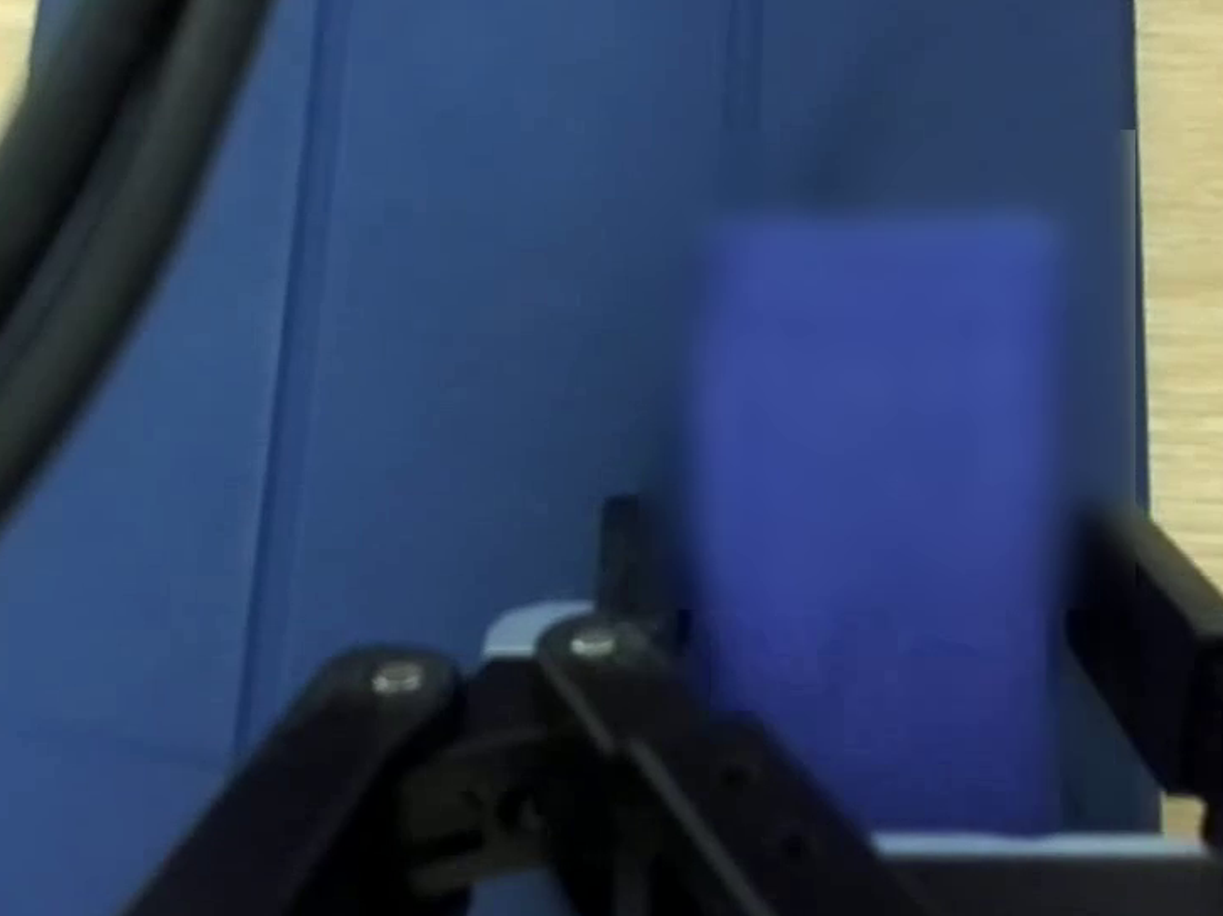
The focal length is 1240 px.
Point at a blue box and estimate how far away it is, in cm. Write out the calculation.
Position in the image: (883, 527)
Endpoints: (689, 520), (1057, 523)
Size in pixels = sqrt((1057 - 689)^2 + (523 - 520)^2) = 368 px
True size ≈ 4.7 cm
Distance = focal length * true size / size in pixels = 1240 * 4.7 / 368 = 15.8 cm
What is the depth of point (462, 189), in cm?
21.8
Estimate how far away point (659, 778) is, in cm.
9.5
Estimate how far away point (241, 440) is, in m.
0.21
